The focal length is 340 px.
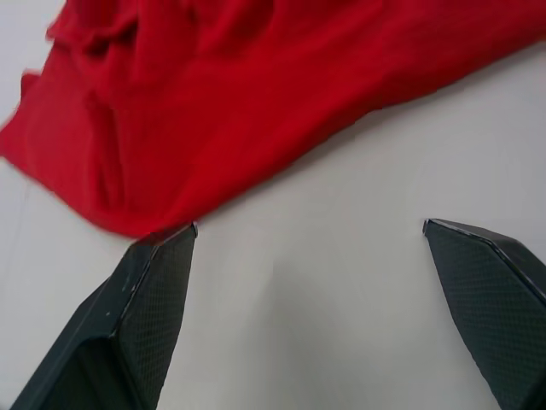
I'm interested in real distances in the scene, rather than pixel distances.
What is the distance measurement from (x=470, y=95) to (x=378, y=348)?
3.27 inches

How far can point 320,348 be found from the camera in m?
0.108

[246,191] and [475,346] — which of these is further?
[246,191]

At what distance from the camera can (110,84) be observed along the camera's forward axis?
0.642 ft

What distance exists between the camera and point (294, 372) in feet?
0.359

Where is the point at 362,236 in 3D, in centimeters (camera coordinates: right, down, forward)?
(3.0, 1.1, 11.3)

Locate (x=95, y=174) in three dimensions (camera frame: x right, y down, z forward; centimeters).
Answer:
(-10.1, -1.7, 18.9)

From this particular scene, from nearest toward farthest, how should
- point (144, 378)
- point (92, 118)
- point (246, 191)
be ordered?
point (144, 378) → point (246, 191) → point (92, 118)

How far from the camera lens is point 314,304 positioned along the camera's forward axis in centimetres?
11.4

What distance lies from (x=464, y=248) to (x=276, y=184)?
75 millimetres

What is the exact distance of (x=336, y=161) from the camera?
0.124 metres

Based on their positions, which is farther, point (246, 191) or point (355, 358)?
point (246, 191)

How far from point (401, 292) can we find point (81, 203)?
0.176 metres

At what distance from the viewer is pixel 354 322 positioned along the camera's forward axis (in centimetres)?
10.5

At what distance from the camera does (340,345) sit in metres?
0.105

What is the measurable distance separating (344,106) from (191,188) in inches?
3.05

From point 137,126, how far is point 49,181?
86 millimetres

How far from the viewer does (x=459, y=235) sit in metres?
0.081

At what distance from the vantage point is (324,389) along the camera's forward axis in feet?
0.338

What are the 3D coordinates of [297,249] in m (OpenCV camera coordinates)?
(0.009, 0.017, 0.124)

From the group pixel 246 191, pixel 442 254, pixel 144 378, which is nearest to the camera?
pixel 144 378

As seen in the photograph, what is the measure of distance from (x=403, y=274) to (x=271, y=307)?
1.88 inches

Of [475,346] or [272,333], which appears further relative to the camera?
[272,333]
